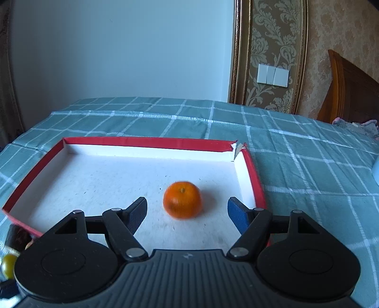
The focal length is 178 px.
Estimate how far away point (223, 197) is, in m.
0.216
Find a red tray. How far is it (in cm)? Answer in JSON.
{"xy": [151, 143], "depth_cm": 26.9}
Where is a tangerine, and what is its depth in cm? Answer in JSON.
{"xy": [182, 203], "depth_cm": 17.2}
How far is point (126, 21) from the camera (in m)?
0.566
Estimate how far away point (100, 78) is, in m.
0.696
